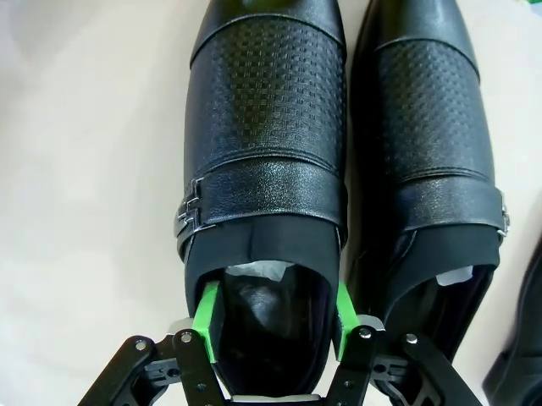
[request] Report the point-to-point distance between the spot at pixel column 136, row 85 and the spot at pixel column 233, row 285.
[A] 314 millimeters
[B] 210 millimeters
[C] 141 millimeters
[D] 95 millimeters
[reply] [C]
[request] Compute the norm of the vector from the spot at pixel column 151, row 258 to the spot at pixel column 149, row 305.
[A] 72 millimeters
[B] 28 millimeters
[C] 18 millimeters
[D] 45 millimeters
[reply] [D]
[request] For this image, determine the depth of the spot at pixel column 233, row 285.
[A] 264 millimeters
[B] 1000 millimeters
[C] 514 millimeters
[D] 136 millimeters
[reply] [D]
